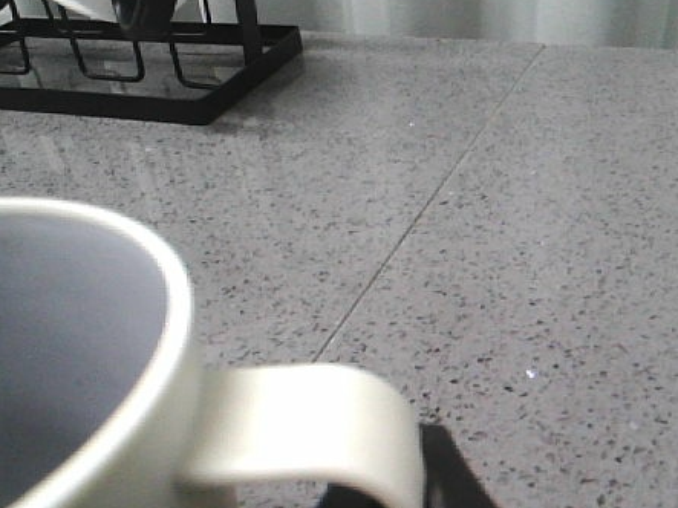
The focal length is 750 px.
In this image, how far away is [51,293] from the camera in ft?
0.37

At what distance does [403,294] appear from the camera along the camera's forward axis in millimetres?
256

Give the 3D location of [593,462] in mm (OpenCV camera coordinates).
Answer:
(64, 53, 185)

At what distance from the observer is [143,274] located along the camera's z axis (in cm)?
10.3

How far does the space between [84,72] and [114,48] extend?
54mm

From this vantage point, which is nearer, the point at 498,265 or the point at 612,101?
the point at 498,265

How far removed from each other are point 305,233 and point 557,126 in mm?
146

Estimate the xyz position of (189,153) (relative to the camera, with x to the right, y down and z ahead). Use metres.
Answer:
(-0.072, -0.048, 0.372)

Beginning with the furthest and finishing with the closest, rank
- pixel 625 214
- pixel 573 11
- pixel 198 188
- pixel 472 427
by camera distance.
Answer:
pixel 573 11, pixel 198 188, pixel 625 214, pixel 472 427

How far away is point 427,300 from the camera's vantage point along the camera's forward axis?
0.25 m

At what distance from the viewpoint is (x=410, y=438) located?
9.1 cm

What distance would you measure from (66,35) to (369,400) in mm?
519

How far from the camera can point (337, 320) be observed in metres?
0.25

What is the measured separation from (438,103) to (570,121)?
71 millimetres

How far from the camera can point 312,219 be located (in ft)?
1.01

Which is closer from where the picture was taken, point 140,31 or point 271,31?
point 140,31

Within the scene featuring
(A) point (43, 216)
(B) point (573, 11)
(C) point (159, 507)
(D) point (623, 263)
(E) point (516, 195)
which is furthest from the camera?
(B) point (573, 11)

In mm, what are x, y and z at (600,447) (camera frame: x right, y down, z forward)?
(67, 50, 189)

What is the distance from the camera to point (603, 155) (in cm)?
33.1

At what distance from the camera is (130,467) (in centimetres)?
7.4

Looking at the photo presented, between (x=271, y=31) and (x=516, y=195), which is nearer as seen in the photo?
(x=516, y=195)

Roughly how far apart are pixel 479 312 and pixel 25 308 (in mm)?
158

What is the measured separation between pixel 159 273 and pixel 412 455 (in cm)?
3.9
